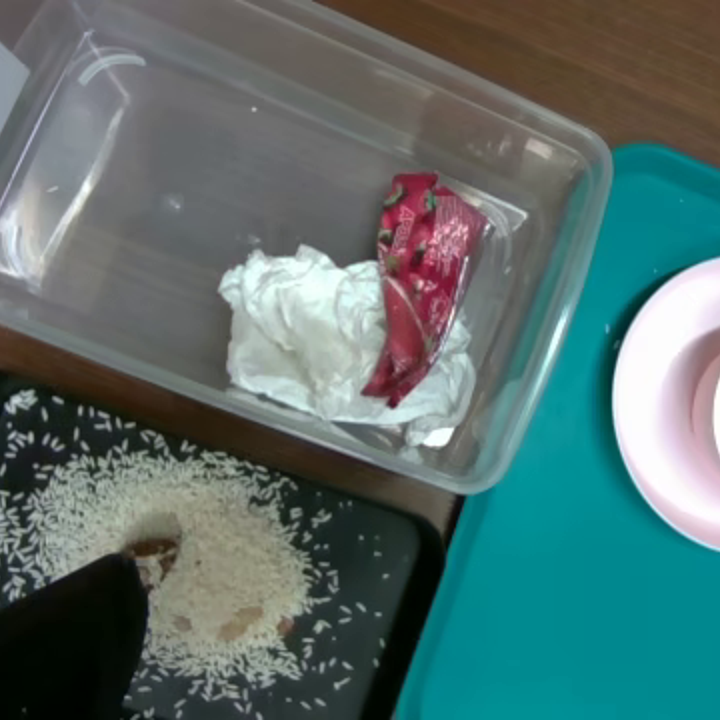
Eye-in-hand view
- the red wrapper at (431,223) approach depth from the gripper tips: 11.2 in.
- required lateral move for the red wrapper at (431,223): Left.
